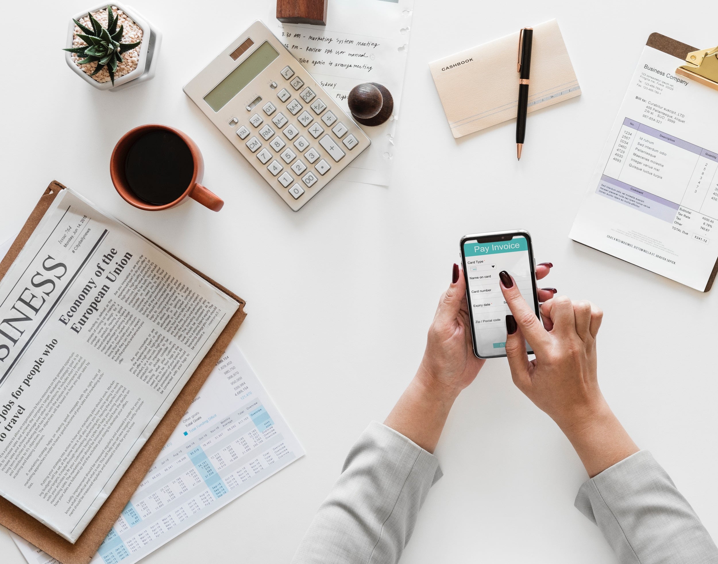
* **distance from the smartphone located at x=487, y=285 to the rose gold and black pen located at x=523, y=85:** 224 mm
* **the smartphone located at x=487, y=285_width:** 74 mm
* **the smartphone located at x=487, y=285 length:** 131 mm
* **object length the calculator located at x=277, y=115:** 184 mm
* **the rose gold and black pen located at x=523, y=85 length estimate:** 142 mm
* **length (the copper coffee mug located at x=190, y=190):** 125 mm
